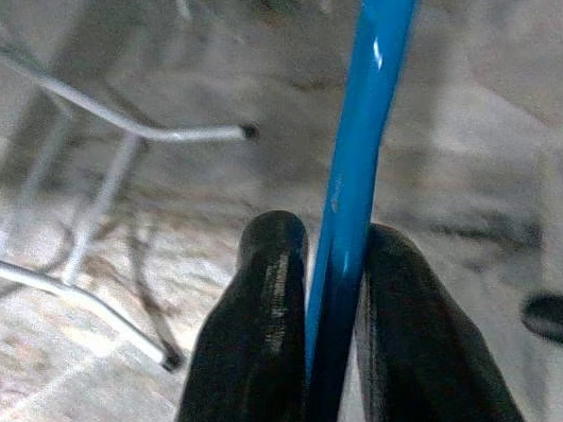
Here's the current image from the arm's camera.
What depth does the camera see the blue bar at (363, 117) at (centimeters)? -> I'd estimate 8.0 centimeters.
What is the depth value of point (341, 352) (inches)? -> 3.0 inches.
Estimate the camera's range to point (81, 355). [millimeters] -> The camera is 833 millimeters from point (81, 355).
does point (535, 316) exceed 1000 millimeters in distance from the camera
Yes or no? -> No
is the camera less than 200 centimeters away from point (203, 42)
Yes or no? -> Yes
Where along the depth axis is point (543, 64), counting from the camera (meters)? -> Roughly 0.815 meters.
